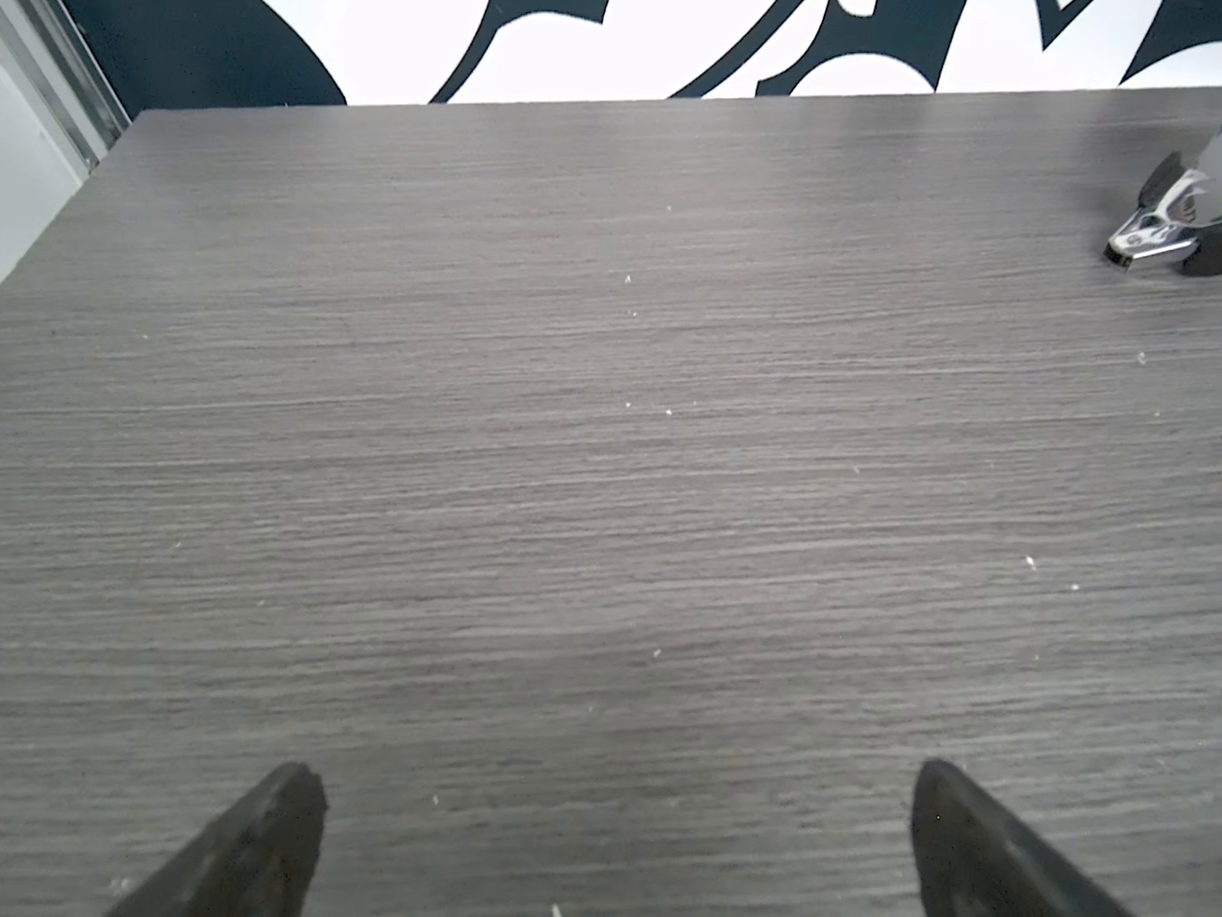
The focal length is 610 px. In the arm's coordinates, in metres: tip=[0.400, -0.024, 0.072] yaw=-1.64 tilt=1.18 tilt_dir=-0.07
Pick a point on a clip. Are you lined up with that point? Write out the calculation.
Clip: pixel (1167, 236)
Spot straight below the gripper: (599, 877)
Gap right in the image ≈ 0.246 m
Gap up in the image ≈ 0.212 m
Image right, in the arm's axes = (cos(yaw), sin(yaw)) = (cos(-1.64), sin(-1.64)) = (-0.069, -0.998)
Image up, in the arm's axes = (-sin(yaw), cos(yaw)) = (0.998, -0.069)
Move = gap right · image right + gap up · image up = 0.246 · (-0.069, -0.998) + 0.212 · (0.998, -0.069) = (0.195, -0.260) m
New position = tip + move = (0.400, -0.024) + (0.195, -0.260) = (0.595, -0.284) m
Distance to move = √(0.195² + (-0.260)²) = 0.325 m
Lined up (within 0.02 m)? 0.325 ≥ 0.02, so no
